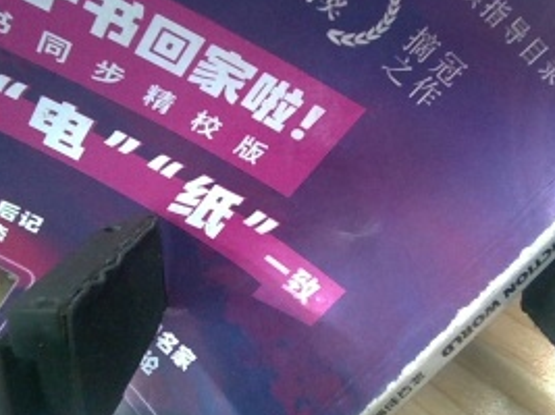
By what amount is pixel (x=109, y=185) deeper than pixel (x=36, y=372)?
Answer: about 0.045 metres
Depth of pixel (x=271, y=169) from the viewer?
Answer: about 0.102 metres
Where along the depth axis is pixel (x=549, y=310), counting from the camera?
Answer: about 0.074 metres
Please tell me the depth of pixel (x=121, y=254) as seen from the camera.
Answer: about 0.075 metres
